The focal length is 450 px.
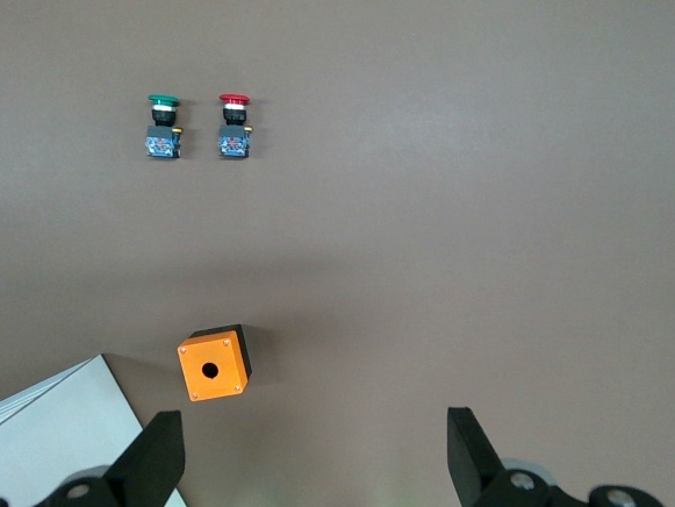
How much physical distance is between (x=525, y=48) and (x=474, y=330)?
38.5 cm

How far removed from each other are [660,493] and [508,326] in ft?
1.180

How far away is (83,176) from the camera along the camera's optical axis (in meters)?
0.617

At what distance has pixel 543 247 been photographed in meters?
0.615

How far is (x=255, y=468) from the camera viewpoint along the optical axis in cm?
67.8

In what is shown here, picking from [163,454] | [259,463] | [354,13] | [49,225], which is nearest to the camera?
[163,454]

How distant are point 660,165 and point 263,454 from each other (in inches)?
27.35

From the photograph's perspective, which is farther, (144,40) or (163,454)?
(144,40)

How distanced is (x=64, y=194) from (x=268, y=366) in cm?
37.1

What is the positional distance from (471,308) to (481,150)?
0.219 metres

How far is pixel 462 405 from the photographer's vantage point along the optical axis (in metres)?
0.654

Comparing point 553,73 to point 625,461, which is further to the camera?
point 625,461

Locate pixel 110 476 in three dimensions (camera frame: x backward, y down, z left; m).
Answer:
(-0.115, 0.057, 0.058)

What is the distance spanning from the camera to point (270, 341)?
647mm

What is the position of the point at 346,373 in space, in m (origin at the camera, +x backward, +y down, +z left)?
(-0.651, 0.174, -0.014)

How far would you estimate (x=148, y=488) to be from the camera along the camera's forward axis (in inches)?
4.89

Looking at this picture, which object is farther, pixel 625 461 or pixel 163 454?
pixel 625 461

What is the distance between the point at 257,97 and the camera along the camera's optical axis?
597mm

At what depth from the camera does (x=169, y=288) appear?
63.9cm

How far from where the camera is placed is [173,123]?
603 mm

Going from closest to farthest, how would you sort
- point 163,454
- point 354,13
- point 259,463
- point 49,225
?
point 163,454 < point 354,13 < point 49,225 < point 259,463

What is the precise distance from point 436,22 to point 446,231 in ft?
0.895

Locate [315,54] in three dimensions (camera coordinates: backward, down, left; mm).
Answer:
(-586, -260, 29)
